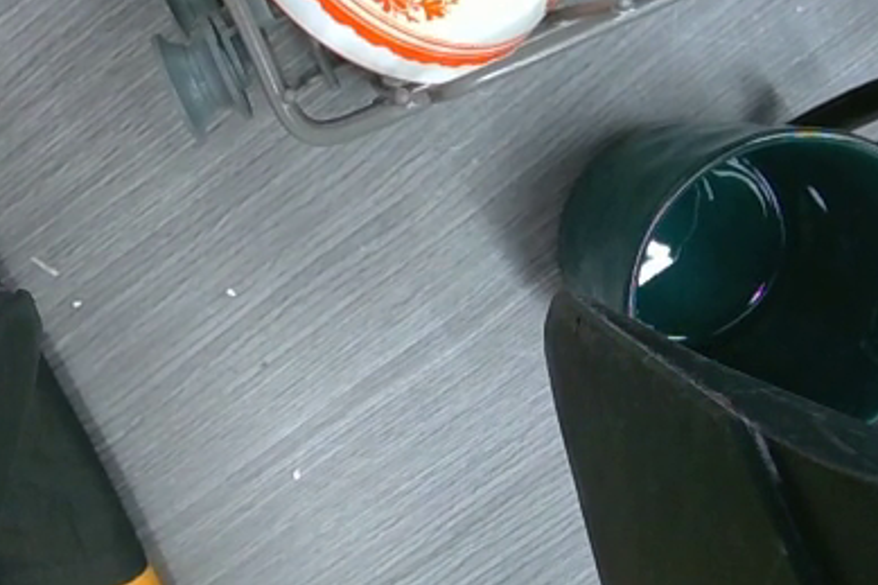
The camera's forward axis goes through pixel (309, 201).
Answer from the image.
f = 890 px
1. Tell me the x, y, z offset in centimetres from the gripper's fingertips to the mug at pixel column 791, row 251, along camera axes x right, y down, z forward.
(16.7, -0.1, 14.9)
